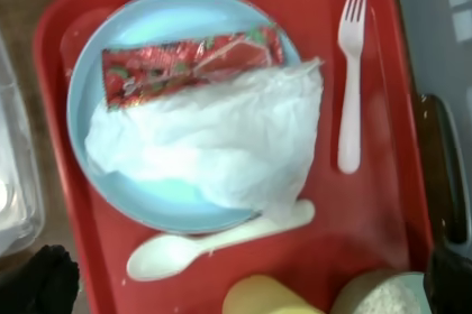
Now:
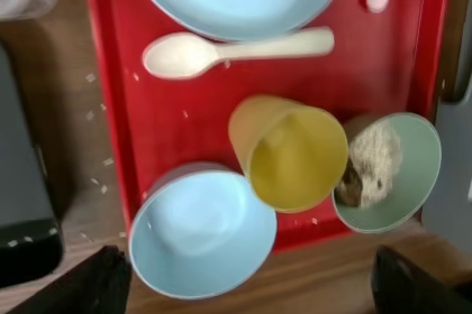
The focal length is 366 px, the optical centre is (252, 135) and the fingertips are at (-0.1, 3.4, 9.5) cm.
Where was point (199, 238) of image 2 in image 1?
out of view
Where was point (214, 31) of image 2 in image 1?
[194, 226]
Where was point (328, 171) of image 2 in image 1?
out of view
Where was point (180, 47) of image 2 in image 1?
[161, 248]
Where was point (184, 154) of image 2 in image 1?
out of view
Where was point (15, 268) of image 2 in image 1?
out of view
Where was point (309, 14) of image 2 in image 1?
[283, 194]
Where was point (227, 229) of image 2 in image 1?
out of view
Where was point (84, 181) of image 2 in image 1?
out of view
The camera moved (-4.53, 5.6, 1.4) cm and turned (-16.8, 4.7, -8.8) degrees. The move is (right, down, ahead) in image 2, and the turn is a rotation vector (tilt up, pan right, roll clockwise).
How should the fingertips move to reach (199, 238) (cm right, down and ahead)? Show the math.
In image 1: out of view, so can't triangulate
Depth: about 33.7 cm
Right of the camera = (x - centre x) * depth / focal length = (199 - 252) * 33.7 / 366 = -4.9 cm
Down from the camera = (y - centre y) * depth / focal length = (238 - 135) * 33.7 / 366 = 9.5 cm
From the fingertips = (right, down, depth) - fingertips = (-4.9, 9.5, 33.7) - (-0.1, 3.4, 9.5) = (-4.8, 6.1, 24.2) cm
Between the fingers? no
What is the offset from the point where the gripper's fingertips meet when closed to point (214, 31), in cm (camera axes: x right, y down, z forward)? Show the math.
In image 1: (194, 226)
Lens distortion: small
With the camera's turn undone = (194, 226) rotated by (16.8, -4.7, 8.8) degrees = (160, 106)
Shift in y = 106 - 31 = 75 px
Pixels from centre = 106 - 135 = -29 px
Depth = (focal length * move down - pixels from centre * move ahead) / shift = (366 * 5.6 - (-29) * 1.4) / 75 = (2049.6 - (-40.6)) / 75 = 2090.2 / 75 = 27.9 cm
Right of the camera = (x - centre x) * depth / focal length = (214 - 252) * 27.9 / 366 = -2.9 cm
Down from the camera = (y - centre y) * depth / focal length = (31 - 135) * 27.9 / 366 = -7.9 cm
From the fingertips = (right, down, depth) - fingertips = (-2.9, -7.9, 27.9) - (-0.1, 3.4, 9.5) = (-2.8, -11.3, 18.4) cm
Between the fingers? no
